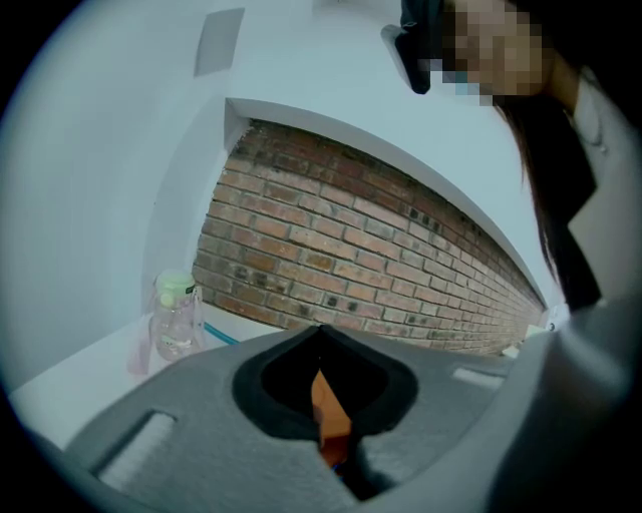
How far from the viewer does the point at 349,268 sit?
518 millimetres

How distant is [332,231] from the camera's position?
505mm

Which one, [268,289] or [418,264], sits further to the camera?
[418,264]

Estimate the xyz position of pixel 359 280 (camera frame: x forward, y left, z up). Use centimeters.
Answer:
(52.5, -13.8, -9.1)

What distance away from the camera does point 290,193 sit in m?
0.479

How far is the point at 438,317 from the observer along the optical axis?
59.4 centimetres

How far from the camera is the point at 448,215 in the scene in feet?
1.878

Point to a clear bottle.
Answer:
[177, 315]

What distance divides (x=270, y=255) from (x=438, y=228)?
0.702m

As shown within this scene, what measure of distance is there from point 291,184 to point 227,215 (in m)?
0.240

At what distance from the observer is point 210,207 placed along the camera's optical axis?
443 mm

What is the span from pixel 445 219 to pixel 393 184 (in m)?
0.314

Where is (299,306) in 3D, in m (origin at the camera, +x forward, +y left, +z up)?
(0.501, 0.073, -0.177)

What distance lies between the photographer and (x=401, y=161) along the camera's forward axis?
422mm

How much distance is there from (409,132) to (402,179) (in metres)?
0.191

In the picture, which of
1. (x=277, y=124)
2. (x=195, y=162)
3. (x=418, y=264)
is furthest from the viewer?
(x=418, y=264)

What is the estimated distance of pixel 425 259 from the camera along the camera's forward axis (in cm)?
56.3

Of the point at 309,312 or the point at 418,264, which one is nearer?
the point at 309,312
